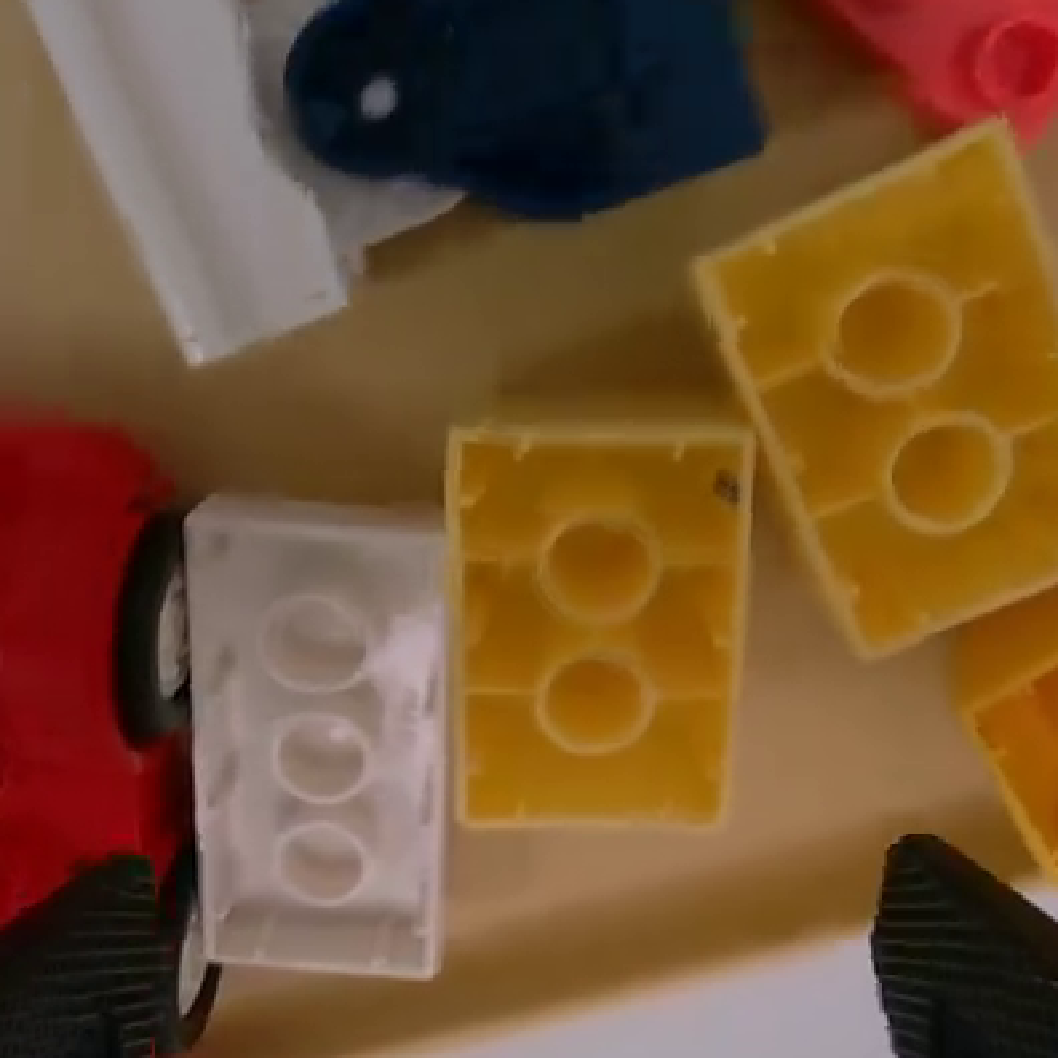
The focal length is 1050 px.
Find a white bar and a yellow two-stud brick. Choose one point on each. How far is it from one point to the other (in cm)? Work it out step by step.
White bar: at (164, 97), depth: about 8.4 cm
Yellow two-stud brick: at (597, 629), depth: about 11.8 cm
Gap across the image: about 6.0 cm
Depth gap = 11.8 - 8.4 = 3.4 cm
Total distance = sqrt(gap across the image^2 + depth gap^2) = sqrt(6.0^2 + 3.4^2) = 6.9 cm
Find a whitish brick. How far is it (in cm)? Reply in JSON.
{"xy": [316, 744], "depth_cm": 13.3}
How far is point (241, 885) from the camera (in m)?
0.139
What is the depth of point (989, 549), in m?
0.113
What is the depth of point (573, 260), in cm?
12.5
